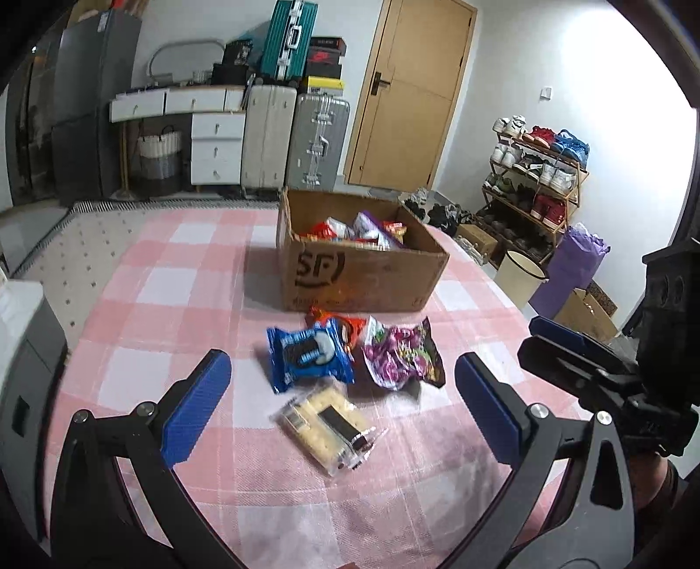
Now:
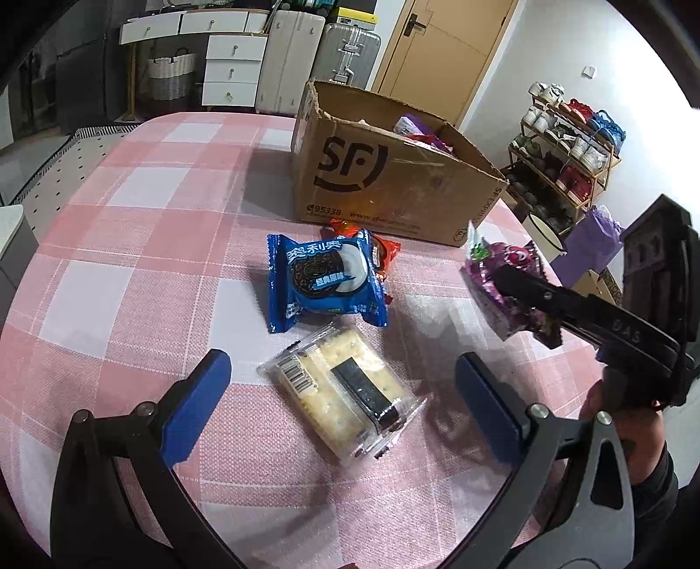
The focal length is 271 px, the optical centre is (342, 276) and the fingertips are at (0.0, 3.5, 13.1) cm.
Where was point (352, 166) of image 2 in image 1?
[321, 269]
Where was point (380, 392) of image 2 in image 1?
[352, 426]
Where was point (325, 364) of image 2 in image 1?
[313, 410]
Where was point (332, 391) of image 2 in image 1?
[319, 427]
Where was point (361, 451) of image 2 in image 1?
[342, 465]
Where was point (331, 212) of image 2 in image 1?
[311, 302]
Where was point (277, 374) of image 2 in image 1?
[282, 419]
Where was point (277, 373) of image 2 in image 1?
[282, 418]
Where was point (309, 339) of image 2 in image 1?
[302, 396]
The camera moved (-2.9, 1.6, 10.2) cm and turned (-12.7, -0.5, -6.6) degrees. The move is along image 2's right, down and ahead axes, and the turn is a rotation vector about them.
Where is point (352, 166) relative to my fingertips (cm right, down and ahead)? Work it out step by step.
Same point in image 1: (321, 269)
Lens distortion: too large to triangulate
Depth ≈ 24.3 cm
Right of the camera ≈ 1.0 cm
Down from the camera ≈ -10.5 cm
From the fingertips = (right, down, depth) − fingertips = (1.0, -10.5, 24.3) − (0.0, 3.5, 13.1) = (1.0, -14.0, 11.2) cm
If I closed now, would that point be between the fingertips? no
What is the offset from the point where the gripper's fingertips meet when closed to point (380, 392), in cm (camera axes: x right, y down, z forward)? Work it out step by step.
Same point in image 1: (352, 426)
Lens distortion: too large to triangulate
Depth ≈ 17.6 cm
Right of the camera ≈ 2.7 cm
Down from the camera ≈ 8.2 cm
From the fingertips = (right, down, depth) − fingertips = (2.7, 8.2, 17.6) − (0.0, 3.5, 13.1) = (2.7, 4.7, 4.5) cm
If I closed now, would that point be between the fingertips? no
